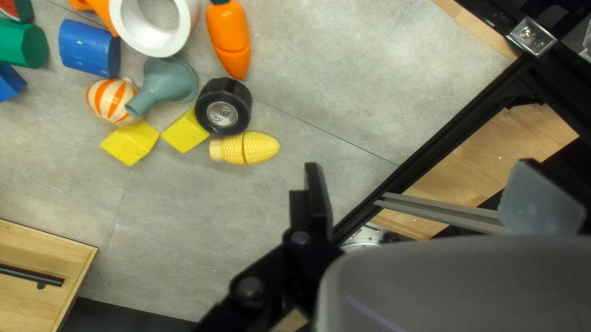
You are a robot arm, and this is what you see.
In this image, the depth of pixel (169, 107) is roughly three hundred sixty-seven millimetres.
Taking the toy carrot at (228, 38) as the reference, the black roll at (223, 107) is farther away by forty-nine millimetres.
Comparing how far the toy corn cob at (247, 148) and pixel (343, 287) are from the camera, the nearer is pixel (343, 287).
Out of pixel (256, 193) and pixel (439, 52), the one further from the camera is pixel (256, 193).
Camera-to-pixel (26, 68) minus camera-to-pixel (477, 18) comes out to forty-nine millimetres.
